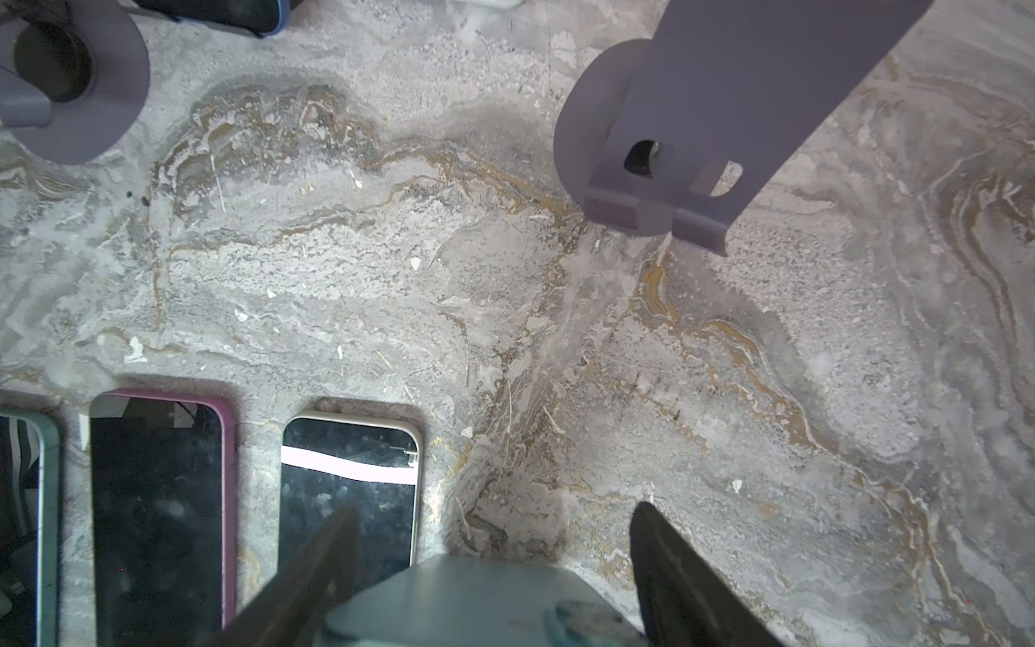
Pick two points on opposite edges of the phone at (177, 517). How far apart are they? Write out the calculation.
Physical size ≈ 7.4 cm
Edges: (93, 519), (235, 516)
Size in the image = √((235 − 93)² + (519 − 516)²) = 142 px
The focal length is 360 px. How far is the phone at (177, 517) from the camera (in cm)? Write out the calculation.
Depth = focal length × physical size ÷ size in the image = 360 × 7.4 ÷ 142 = 18.8 cm
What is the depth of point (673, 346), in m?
0.18
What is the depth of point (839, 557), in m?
0.19
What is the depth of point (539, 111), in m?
0.18
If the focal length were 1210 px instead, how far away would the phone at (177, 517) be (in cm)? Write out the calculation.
Depth = focal length × physical size ÷ size in the image = 1210 × 7.4 ÷ 142 = 63.1 cm
